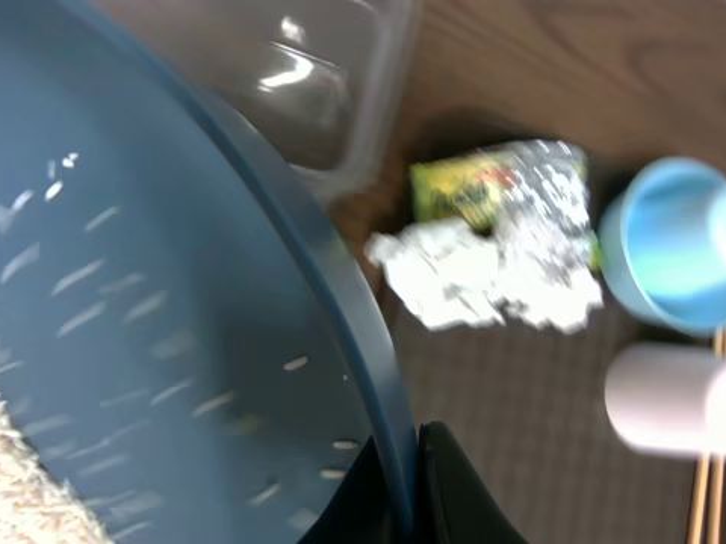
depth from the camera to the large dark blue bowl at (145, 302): 0.127 metres
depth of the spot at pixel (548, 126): 0.364 metres
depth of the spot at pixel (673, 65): 0.395 metres
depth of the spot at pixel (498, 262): 0.313 metres
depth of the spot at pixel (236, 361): 0.119 metres
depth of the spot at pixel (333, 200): 0.326 metres
